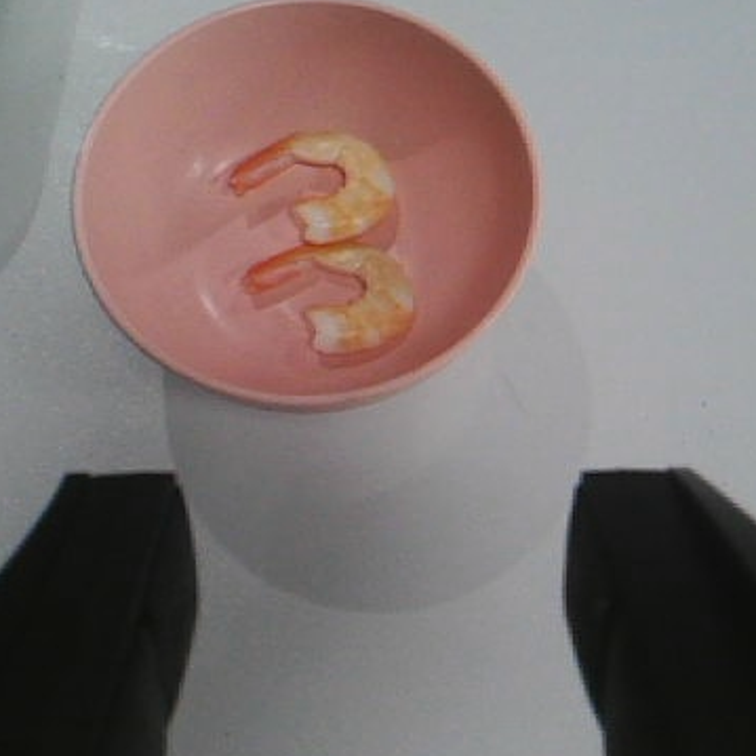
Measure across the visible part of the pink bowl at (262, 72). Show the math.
True size ≈ 13.3 cm
Opposite edges: (74, 203), (538, 203)
Apparent size = 538 - 74 = 464 px
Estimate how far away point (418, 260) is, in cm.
34.0
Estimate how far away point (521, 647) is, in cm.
30.5
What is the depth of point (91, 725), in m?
0.077
